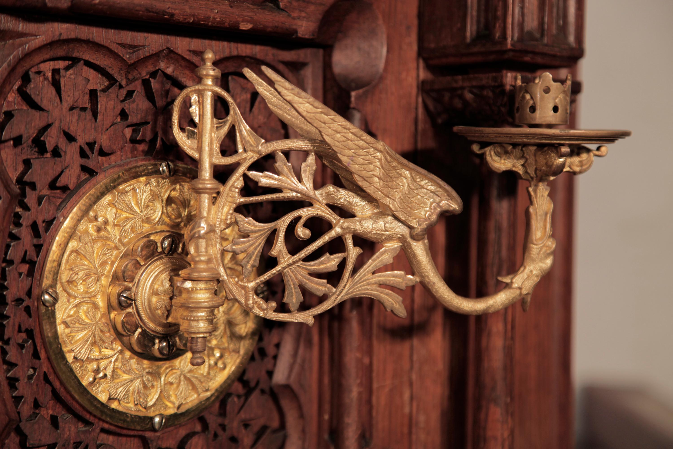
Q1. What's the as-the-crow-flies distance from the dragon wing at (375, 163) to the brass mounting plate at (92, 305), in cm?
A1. Roughly 16.1 centimeters.

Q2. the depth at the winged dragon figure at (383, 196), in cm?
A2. About 55.1 centimeters.

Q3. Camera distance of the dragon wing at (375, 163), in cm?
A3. Approximately 54.7 centimeters.

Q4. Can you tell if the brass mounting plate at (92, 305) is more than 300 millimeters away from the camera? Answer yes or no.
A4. yes

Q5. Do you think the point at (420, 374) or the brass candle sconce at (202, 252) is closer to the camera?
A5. The brass candle sconce at (202, 252), I think.

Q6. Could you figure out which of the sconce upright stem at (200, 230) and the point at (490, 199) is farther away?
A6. It's the point at (490, 199).

